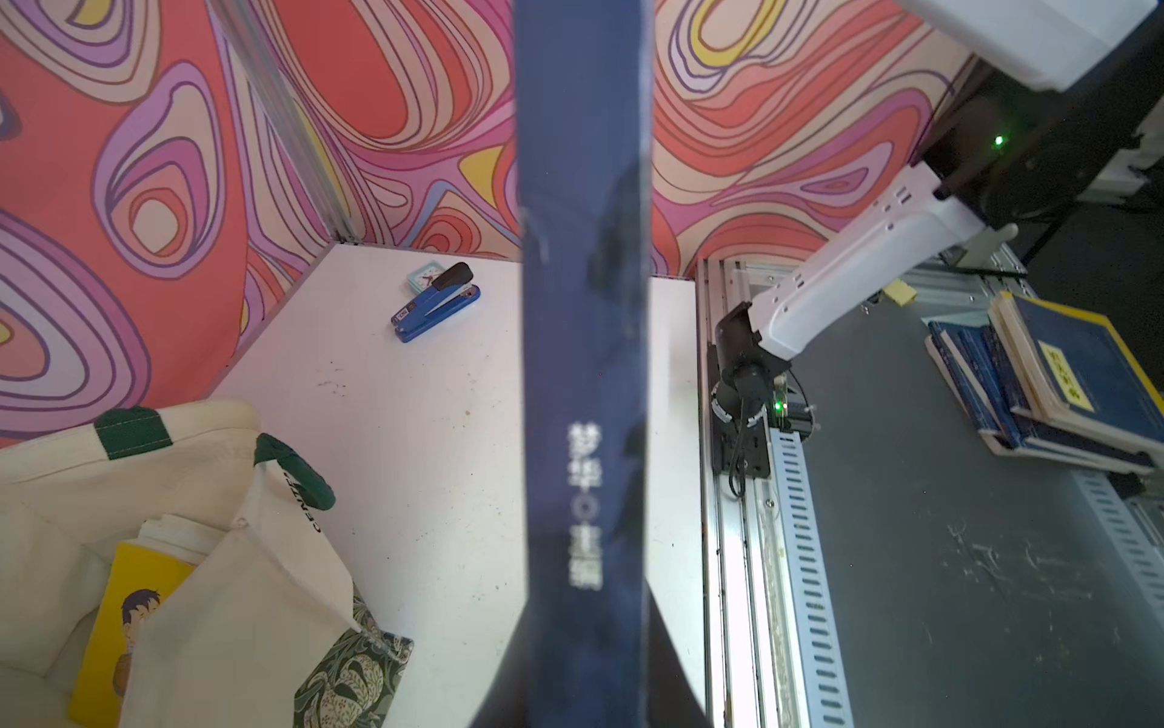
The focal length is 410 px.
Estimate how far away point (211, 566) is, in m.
0.25
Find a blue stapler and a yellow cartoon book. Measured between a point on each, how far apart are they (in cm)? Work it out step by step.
Blue stapler: at (442, 299), depth ≈ 65.5 cm
Yellow cartoon book: at (147, 574), depth ≈ 37.0 cm
Offset in the image plane ≈ 32.3 cm
Depth offset = 65.5 − 37.0 = 28.5 cm
Distance = √(offset in the image plane² + depth offset²) = √(32.3² + 28.5²) = 43.1 cm
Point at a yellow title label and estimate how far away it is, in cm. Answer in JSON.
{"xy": [1052, 352], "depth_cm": 50.6}
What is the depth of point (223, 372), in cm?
63.5
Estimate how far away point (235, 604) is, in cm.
26.3
